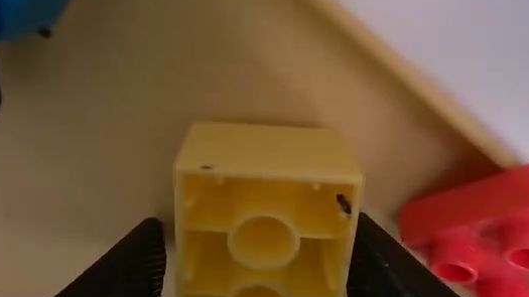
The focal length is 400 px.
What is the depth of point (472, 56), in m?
0.086
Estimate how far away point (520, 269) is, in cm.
8.0
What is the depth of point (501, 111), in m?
0.090
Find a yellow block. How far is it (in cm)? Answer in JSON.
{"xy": [265, 150], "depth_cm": 7.7}
